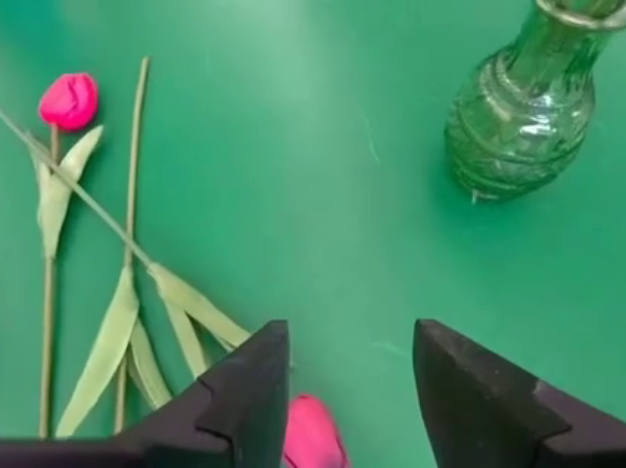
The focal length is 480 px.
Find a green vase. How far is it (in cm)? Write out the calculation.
Pixel: (523, 103)
Edges: (486, 59), (591, 113)
Apparent span = √((591 - 486)² + (113 - 59)²) = 118 px
Actual span ≈ 6.0 cm
Depth = focal length × actual span / apparent span = 480 × 6.0 / 118 = 24.4 cm
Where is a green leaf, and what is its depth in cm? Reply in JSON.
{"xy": [114, 336], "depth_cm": 26.5}
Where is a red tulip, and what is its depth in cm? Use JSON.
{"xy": [314, 451], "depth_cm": 22.4}
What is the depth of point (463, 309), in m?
0.277
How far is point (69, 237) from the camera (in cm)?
30.7
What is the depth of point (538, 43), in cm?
21.0
